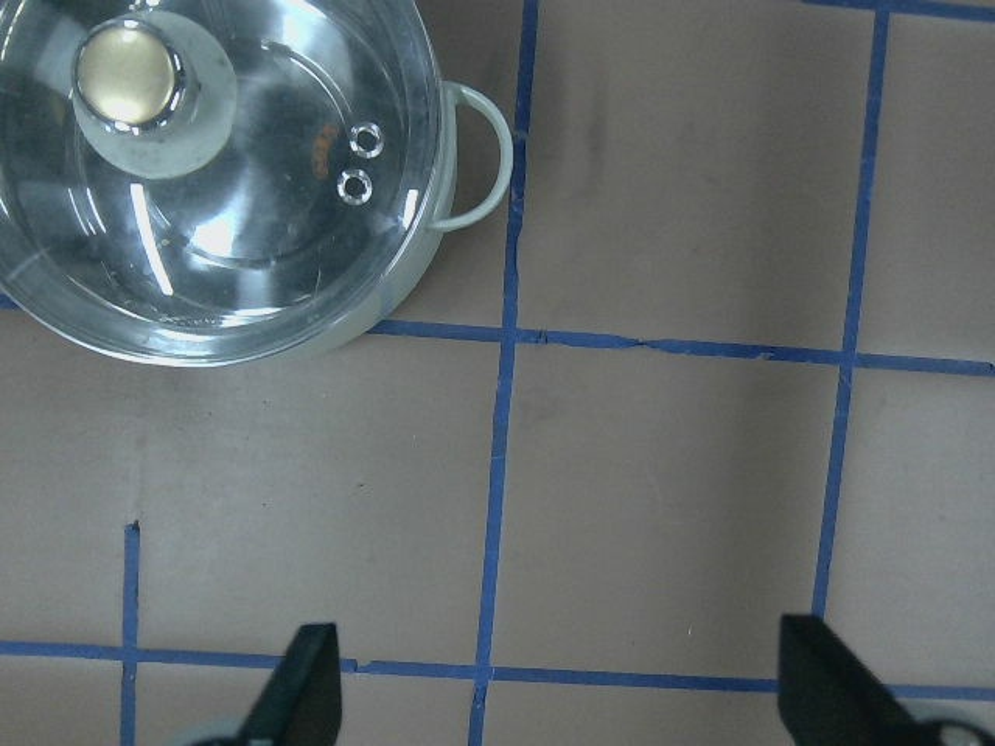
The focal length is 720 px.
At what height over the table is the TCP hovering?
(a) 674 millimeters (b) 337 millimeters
(b)

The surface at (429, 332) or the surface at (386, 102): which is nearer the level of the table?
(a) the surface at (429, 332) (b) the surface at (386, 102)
(a)

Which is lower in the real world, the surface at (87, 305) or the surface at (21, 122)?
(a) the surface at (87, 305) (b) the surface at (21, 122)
(b)

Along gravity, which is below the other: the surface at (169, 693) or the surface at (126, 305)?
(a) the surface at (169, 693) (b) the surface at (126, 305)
(a)

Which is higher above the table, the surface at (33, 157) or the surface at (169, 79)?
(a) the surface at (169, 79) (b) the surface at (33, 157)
(a)

